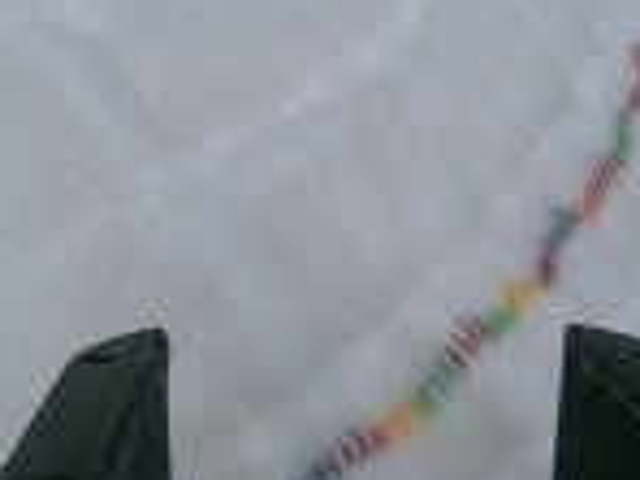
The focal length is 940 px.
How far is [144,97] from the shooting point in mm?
186

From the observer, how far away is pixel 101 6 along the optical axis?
0.20 m

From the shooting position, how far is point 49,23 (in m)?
0.19

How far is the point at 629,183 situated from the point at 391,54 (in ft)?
0.18

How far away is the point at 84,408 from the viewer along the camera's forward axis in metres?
0.08

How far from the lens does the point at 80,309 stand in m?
0.16

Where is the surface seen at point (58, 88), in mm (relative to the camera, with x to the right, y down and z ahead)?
(-51, -29, 185)

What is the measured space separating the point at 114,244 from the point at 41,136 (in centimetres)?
2.8

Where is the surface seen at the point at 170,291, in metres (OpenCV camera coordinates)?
(-0.026, 0.009, 0.162)

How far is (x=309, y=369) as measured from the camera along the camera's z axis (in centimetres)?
15.8

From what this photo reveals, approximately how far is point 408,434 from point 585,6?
121 millimetres

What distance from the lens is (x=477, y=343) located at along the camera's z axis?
167mm

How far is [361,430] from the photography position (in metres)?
0.15

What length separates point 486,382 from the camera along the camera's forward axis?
0.16m

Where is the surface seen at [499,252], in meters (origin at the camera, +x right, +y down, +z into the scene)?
(0.034, 0.003, 0.180)

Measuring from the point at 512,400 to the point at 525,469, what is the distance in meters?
0.01

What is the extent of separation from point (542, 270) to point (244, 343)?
59 millimetres

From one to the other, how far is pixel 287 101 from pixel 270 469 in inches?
3.00
